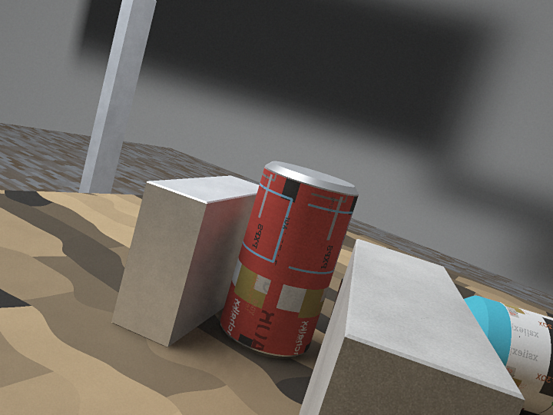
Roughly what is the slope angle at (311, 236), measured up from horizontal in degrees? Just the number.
90

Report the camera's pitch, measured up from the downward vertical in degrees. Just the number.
80

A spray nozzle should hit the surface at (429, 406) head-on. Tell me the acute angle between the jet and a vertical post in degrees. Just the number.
90

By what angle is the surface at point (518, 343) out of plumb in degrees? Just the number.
33

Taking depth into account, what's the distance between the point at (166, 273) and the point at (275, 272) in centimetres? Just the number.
7

